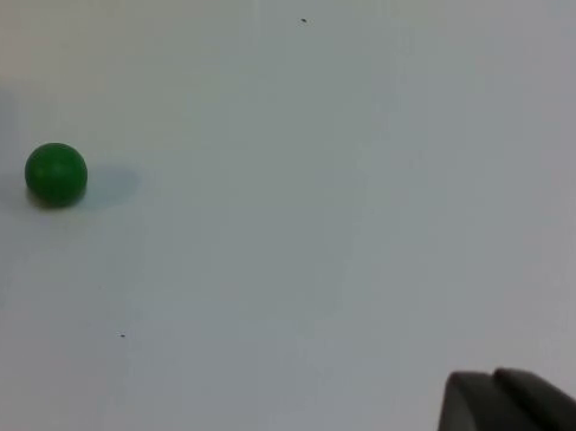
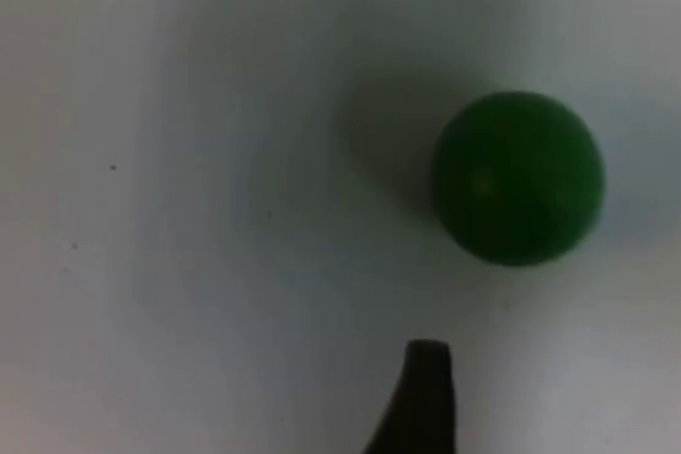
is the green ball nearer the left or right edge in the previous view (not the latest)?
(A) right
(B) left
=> B
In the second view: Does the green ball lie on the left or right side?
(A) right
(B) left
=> A
